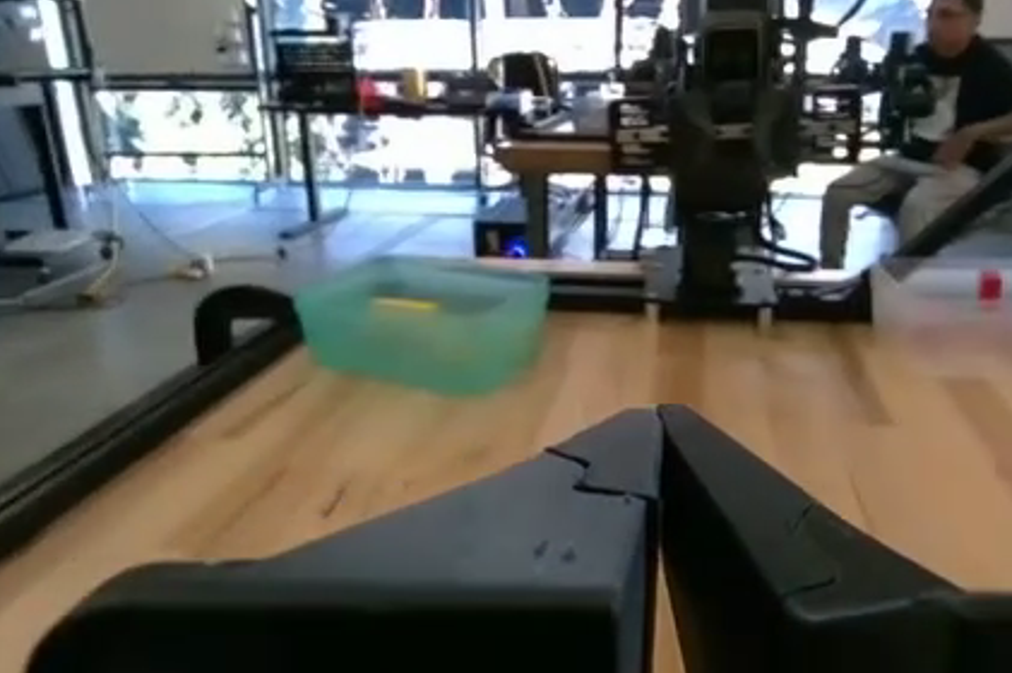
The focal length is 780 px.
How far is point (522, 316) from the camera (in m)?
0.620
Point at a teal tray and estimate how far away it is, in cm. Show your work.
Position in the image: (419, 323)
Edge pixels: (295, 300), (539, 342)
Size in the image = sqrt((539 - 295)**2 + (342 - 300)**2) = 248 px
Real size ~ 19.9 cm
Depth = focal length * real size / size in the image = 780 * 19.9 / 248 = 62.6 cm
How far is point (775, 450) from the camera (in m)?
0.509
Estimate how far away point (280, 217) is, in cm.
440.1
